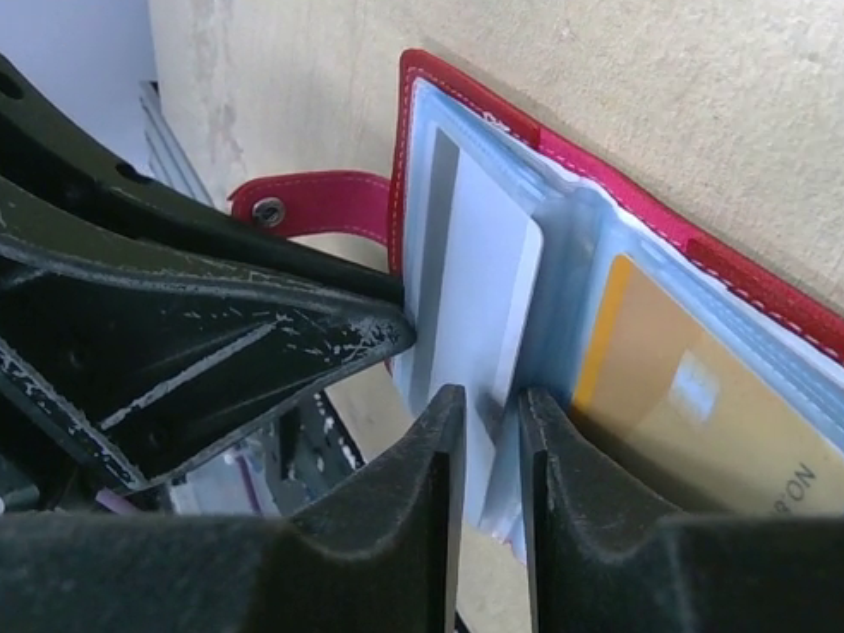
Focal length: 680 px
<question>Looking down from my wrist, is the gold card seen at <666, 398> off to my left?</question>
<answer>No.</answer>
